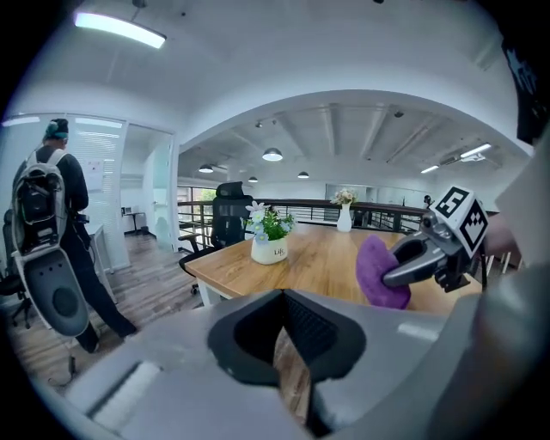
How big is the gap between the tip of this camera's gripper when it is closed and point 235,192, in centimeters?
127.6

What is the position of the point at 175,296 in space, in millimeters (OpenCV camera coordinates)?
(-1103, 797, 1072)

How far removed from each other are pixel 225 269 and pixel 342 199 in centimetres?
80.4

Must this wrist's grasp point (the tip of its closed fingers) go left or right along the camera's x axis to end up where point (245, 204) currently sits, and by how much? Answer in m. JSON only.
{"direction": "left", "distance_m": 0.328}

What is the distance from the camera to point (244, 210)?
1242mm

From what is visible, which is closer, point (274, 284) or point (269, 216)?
point (274, 284)

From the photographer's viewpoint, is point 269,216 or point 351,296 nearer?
point 351,296

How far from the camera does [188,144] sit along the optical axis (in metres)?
2.079

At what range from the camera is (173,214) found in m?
2.130

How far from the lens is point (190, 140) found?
193.8cm

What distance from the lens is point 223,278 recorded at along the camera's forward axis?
32.2cm

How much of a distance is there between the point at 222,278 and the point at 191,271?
132 mm

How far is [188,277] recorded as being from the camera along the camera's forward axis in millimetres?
1457

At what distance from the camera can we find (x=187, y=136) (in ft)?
6.379

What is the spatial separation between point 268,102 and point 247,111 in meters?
0.309

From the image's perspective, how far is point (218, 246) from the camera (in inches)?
52.05

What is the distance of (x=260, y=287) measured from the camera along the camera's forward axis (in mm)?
294

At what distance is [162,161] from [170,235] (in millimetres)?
1567

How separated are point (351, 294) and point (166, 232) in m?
3.239

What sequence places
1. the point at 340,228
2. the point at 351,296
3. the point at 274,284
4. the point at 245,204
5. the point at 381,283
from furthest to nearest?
the point at 245,204, the point at 340,228, the point at 274,284, the point at 351,296, the point at 381,283

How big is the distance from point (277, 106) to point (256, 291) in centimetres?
184.4

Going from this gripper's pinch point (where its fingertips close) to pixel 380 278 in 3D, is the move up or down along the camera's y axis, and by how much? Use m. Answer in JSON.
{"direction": "down", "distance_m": 0.036}

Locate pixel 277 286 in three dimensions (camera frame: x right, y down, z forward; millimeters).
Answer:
(-2, 158, 299)

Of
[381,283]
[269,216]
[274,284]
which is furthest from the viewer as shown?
[269,216]

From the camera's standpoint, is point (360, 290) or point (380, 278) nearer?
point (380, 278)

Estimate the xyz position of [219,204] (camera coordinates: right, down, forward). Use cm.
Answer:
(-62.7, -18.8, 131.6)

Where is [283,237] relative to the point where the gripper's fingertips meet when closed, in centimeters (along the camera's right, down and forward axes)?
(1.0, -0.2, 32.0)
